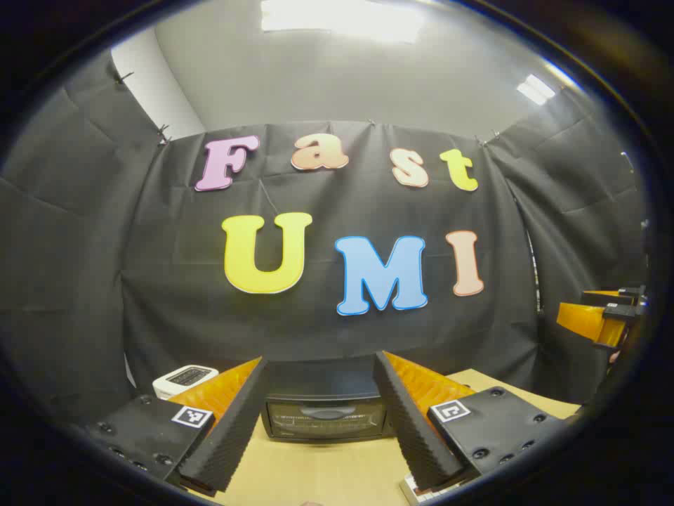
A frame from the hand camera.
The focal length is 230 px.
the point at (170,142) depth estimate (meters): 0.89
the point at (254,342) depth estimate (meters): 0.70
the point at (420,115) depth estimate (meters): 1.80
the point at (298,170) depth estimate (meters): 0.93
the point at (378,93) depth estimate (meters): 1.64
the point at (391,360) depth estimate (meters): 0.13
